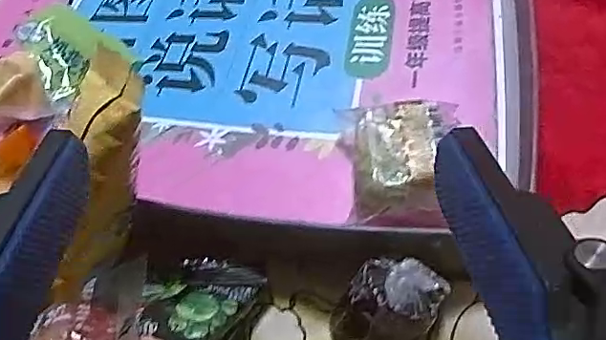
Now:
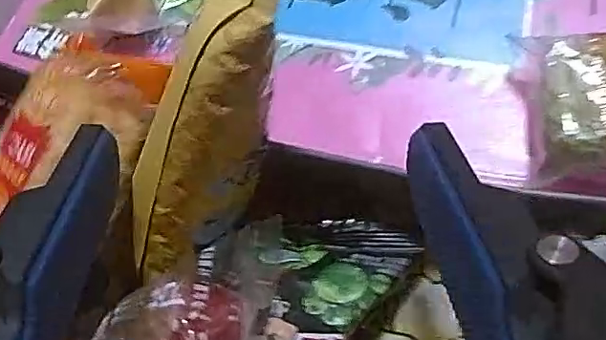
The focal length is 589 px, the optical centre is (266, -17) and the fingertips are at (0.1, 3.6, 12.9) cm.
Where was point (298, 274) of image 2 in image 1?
[164, 302]
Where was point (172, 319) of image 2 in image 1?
[63, 331]
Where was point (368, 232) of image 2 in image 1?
[221, 269]
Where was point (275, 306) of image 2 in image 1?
[147, 326]
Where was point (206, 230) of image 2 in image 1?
[90, 267]
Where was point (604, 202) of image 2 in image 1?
[412, 232]
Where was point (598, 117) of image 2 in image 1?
[400, 168]
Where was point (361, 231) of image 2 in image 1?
[215, 268]
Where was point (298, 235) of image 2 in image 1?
[164, 272]
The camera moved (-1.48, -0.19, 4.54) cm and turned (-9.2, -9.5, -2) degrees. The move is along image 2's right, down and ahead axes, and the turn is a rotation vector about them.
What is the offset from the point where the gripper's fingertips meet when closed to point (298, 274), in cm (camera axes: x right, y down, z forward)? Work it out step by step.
In image 1: (164, 302)
Lens distortion: too large to triangulate
Estimated depth ≈ 13.7 cm
Right of the camera ≈ 0.8 cm
Down from the camera ≈ 7.4 cm
From the fingertips = (right, down, depth) − fingertips = (0.8, 7.4, 13.7) − (0.1, 3.6, 12.9) = (0.7, 3.8, 0.8) cm
Would the fingertips close on that exact spot? no
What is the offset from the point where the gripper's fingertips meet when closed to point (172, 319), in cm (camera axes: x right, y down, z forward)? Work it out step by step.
In image 1: (63, 331)
Lens distortion: too large to triangulate
Estimated depth ≈ 11.7 cm
Right of the camera ≈ -2.1 cm
Down from the camera ≈ 7.7 cm
From the fingertips = (right, down, depth) − fingertips = (-2.1, 7.7, 11.7) − (0.1, 3.6, 12.9) = (-2.2, 4.1, -1.2) cm
Would the fingertips close on that exact spot? no
